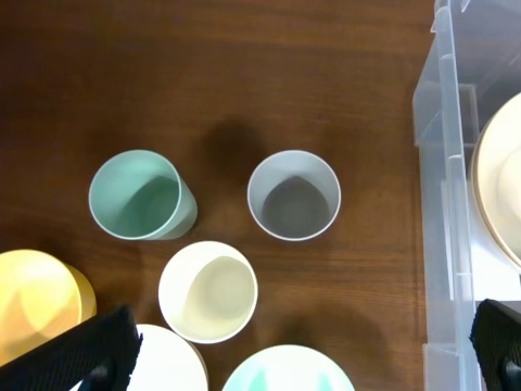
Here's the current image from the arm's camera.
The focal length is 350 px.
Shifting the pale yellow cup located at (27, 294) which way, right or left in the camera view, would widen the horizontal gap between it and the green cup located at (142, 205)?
Left.
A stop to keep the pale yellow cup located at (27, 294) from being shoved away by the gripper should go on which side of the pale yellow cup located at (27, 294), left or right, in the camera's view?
Left.
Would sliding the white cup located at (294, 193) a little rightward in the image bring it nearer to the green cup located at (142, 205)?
No.
